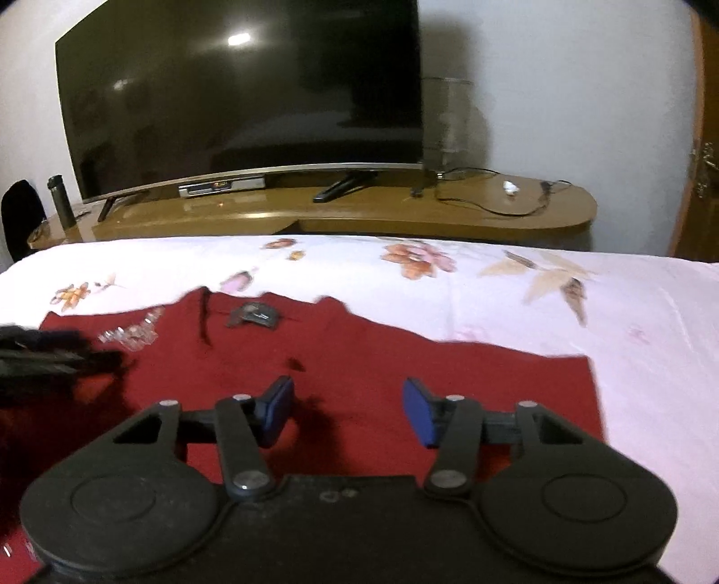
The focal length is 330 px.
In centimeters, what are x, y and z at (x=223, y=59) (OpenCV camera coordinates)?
(-31.8, -61.8, 61.2)

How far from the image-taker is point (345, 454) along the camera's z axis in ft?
0.50

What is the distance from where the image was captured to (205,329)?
0.798 ft

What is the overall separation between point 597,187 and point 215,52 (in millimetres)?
1234

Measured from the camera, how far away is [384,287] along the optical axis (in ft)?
0.95

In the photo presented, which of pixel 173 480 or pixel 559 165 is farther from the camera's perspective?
pixel 559 165

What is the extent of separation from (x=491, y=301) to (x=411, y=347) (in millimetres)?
101

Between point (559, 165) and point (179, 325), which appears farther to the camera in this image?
point (559, 165)

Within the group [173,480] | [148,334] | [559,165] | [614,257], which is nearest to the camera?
[173,480]

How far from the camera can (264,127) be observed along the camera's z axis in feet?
2.37

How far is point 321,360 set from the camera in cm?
20.9

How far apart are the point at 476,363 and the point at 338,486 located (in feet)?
0.53

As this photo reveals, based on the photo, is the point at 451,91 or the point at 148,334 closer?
the point at 148,334

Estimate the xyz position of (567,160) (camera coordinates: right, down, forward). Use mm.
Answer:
(705, -474, 830)

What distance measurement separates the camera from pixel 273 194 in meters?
0.79

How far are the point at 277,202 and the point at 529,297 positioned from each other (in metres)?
0.64

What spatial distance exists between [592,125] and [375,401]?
113.4cm

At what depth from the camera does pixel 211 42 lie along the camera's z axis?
0.58 meters

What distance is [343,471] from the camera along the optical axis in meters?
0.14

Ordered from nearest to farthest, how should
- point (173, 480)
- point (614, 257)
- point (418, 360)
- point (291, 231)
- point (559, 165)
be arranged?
point (173, 480) → point (418, 360) → point (614, 257) → point (291, 231) → point (559, 165)

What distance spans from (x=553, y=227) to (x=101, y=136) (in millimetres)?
1352

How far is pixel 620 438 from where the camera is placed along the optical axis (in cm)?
13.8

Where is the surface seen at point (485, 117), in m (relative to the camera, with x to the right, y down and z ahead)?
(0.413, -0.575, 0.829)
